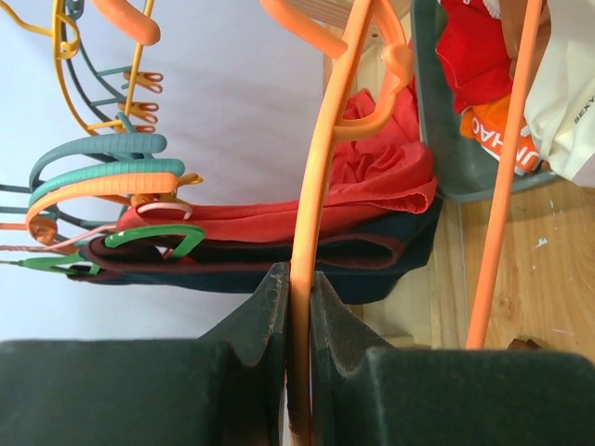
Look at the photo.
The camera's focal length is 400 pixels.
<question>Along the viewing direction, how far away is pixel (592, 63)? (in centimeters) Round it. Write numbers in words.</question>
<answer>thirty-two centimetres</answer>
<question>How far into the scene is pixel (164, 292), counting from the camera? (in centimeters) Round it. Write numbers in words.</question>
<answer>seventy-three centimetres</answer>
<question>How far into the scene is pixel (161, 255), counting from the camera? (in centimeters) Round it. Write numbers in words.</question>
<answer>thirty-six centimetres</answer>
<question>Distance, pixel (177, 298) to pixel (194, 208)? (in centimeters) Round it. Write numbers in words.</question>
<answer>forty-five centimetres</answer>
<question>what depth is pixel (194, 208) at
(in centimeters) Round it. Write numbers in words.</question>
<answer>thirty-three centimetres</answer>
<question>Let me know the depth of pixel (161, 325). (in centimeters) Round it. Write numbers in words.</question>
<answer>seventy-one centimetres</answer>
<question>Work out whether pixel (177, 298) or pixel (204, 208) is the more distant one.</question>
<answer>pixel (177, 298)</answer>
